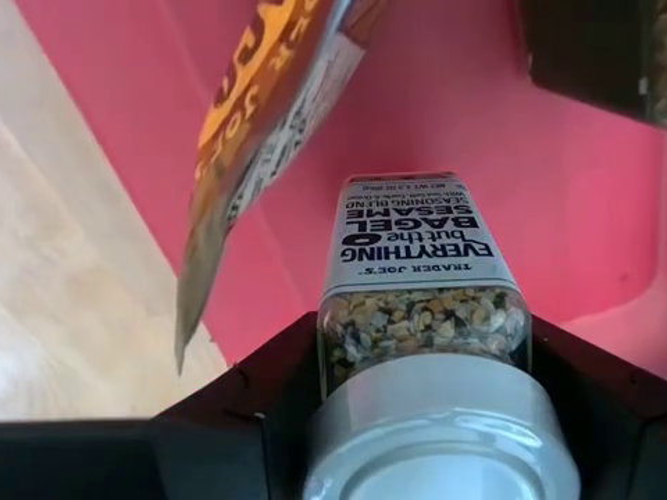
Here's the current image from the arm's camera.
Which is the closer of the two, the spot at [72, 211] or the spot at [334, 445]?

the spot at [334, 445]

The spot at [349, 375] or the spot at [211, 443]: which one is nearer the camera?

the spot at [211, 443]

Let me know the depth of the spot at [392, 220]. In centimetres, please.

approximately 10.8 centimeters

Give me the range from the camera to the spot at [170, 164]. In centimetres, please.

approximately 17.3 centimeters

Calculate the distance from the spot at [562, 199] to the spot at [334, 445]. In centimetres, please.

approximately 16.4 centimeters

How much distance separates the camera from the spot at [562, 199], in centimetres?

approximately 18.6 centimeters

